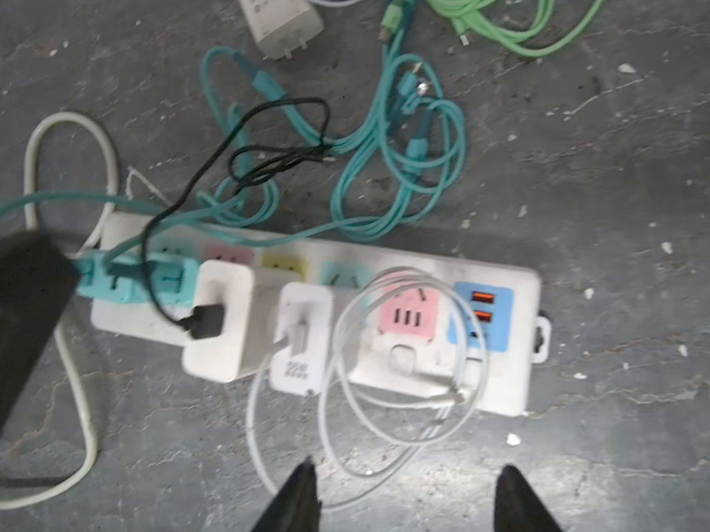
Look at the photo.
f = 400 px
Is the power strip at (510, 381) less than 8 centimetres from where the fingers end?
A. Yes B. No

B

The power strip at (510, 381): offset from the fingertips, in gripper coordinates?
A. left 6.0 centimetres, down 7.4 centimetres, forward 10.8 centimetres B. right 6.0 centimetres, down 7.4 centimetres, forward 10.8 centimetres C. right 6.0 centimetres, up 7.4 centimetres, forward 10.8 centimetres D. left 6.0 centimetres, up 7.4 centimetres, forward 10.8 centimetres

B

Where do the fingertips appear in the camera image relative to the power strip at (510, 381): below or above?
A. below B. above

A

